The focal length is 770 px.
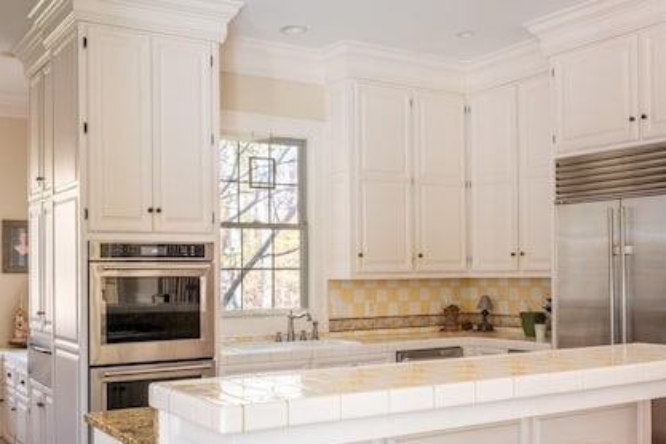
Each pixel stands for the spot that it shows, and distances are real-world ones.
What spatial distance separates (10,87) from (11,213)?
104 cm

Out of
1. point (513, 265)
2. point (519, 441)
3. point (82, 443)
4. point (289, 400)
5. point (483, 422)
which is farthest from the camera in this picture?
point (513, 265)

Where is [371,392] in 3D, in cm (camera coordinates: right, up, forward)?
(9, -40, 182)

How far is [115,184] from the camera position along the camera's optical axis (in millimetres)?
3998

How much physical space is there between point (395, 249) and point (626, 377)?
3171 millimetres

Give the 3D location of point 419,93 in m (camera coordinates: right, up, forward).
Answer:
(0.60, 0.90, 5.58)

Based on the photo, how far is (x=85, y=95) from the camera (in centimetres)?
393

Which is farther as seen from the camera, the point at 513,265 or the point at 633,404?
the point at 513,265

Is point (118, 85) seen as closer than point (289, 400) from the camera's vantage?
No

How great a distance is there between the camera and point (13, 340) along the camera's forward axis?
603cm

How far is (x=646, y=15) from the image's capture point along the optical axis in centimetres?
432

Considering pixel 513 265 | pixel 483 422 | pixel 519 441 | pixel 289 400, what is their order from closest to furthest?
pixel 289 400, pixel 483 422, pixel 519 441, pixel 513 265

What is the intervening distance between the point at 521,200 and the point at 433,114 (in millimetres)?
882

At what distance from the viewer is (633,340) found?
13.9ft

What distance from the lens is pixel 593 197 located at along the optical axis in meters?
4.53

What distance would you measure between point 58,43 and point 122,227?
3.66ft

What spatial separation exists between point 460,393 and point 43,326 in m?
3.23

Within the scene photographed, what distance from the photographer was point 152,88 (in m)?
4.12

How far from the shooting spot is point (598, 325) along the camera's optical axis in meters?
4.45

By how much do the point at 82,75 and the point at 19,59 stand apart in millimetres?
1491

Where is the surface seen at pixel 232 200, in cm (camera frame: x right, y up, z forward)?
(-69, 15, 529)

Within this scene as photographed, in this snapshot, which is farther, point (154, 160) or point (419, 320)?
point (419, 320)

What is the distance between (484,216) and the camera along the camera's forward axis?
5654 millimetres
